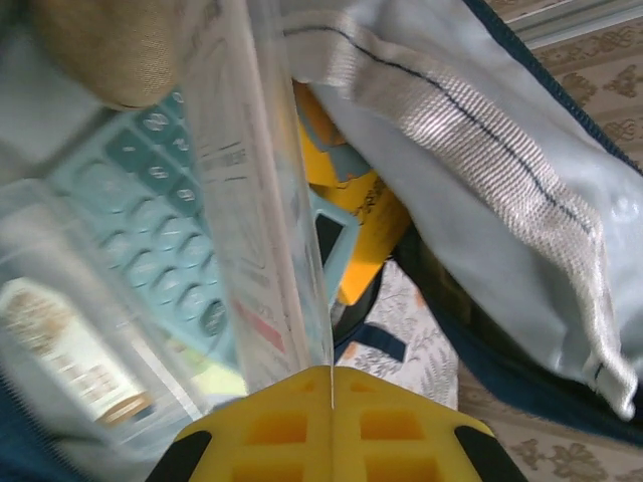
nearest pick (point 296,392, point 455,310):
Point 296,392
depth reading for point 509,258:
3.8 in
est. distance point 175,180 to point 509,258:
6.1 in
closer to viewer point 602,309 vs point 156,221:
Point 602,309
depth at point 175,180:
7.4 in
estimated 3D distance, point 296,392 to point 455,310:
7.5 in
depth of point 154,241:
7.3 in
